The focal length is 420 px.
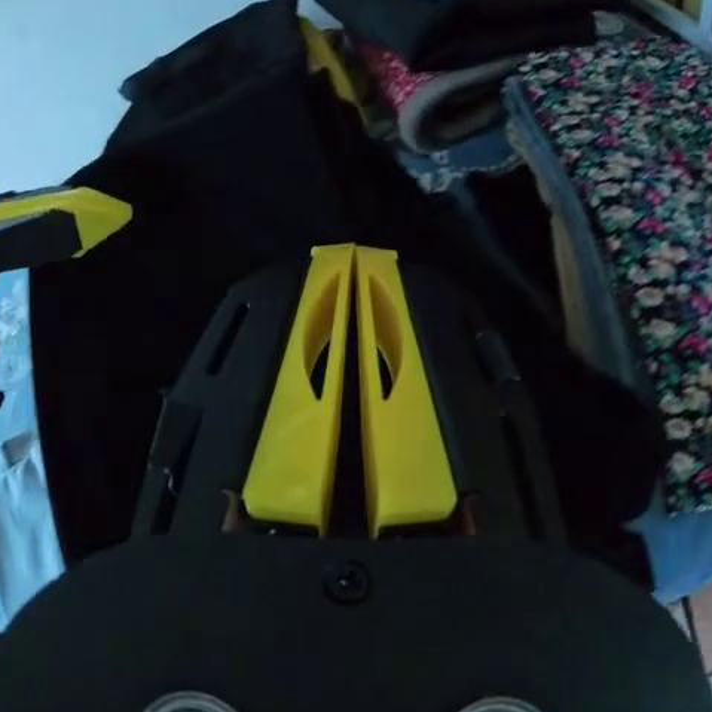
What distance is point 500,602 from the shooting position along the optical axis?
5.1cm

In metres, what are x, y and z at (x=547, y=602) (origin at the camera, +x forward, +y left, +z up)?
(0.050, -0.026, -0.035)

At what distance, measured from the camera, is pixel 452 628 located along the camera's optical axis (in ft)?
0.159

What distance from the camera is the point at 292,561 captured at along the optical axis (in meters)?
0.054

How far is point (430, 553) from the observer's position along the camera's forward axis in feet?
0.182

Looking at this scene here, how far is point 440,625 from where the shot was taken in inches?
1.93

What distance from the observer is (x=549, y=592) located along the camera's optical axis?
51 mm

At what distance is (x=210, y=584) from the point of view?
51 mm

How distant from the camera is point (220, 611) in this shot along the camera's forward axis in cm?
4.9

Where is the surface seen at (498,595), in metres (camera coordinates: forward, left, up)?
(0.051, -0.019, -0.033)

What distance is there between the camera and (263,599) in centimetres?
5.1

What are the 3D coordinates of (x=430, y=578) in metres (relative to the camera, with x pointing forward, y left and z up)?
(0.053, -0.010, -0.030)
